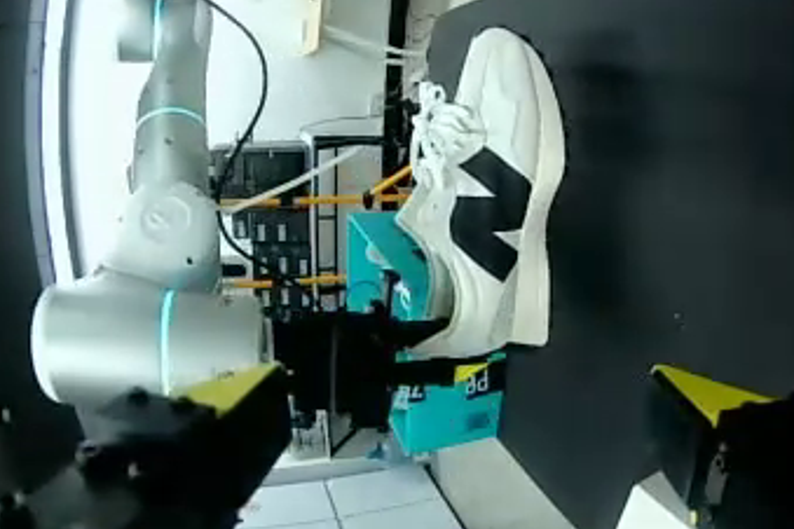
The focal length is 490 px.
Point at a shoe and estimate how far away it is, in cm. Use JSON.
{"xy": [488, 143], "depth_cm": 39.2}
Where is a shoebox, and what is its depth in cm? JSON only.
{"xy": [436, 417], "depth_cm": 68.1}
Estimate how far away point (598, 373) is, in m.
0.523
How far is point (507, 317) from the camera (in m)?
0.403
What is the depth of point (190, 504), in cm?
6.2
